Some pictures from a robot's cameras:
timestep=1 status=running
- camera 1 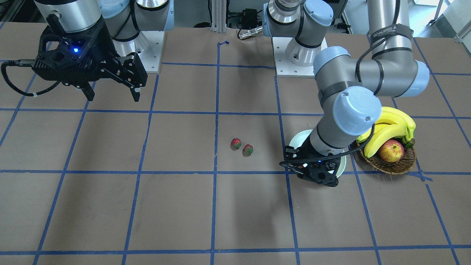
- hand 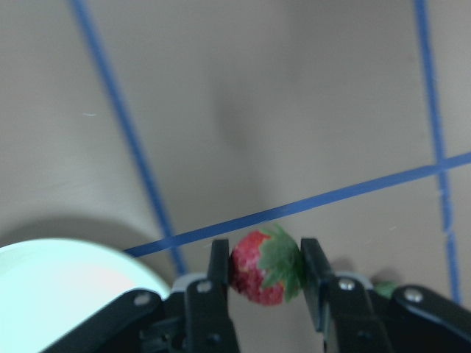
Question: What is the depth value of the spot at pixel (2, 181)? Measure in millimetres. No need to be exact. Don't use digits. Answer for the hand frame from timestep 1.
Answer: Two hundred fifty-nine millimetres.

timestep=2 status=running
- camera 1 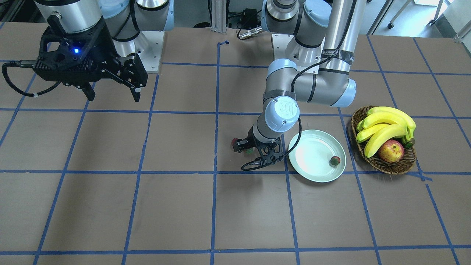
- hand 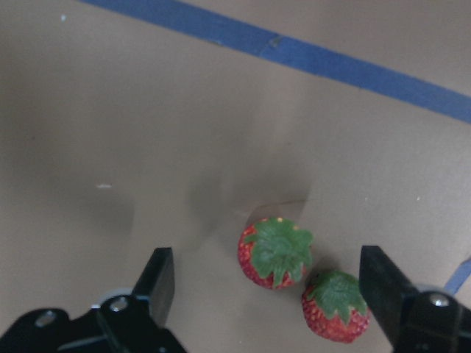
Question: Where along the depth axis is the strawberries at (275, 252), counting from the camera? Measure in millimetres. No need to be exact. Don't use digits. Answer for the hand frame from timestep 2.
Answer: One hundred thirty-seven millimetres.

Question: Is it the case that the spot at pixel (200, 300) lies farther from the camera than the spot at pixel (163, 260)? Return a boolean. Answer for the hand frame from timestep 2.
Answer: True

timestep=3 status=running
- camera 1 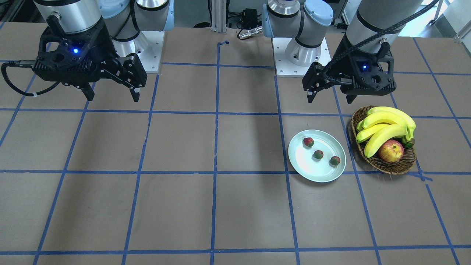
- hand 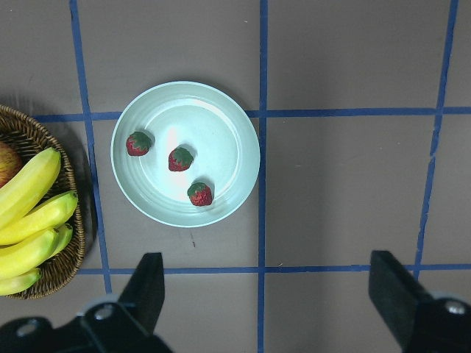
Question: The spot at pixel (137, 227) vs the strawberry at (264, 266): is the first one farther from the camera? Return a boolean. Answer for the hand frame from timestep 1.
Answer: True

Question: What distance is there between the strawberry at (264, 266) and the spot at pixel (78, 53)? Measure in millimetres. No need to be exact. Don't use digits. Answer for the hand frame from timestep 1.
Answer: Two hundred three millimetres.

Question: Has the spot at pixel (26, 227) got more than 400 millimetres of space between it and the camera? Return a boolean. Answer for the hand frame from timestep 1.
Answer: False

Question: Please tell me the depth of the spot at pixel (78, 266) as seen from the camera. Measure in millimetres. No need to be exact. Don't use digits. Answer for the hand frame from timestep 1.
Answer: Two hundred seventy-three millimetres.

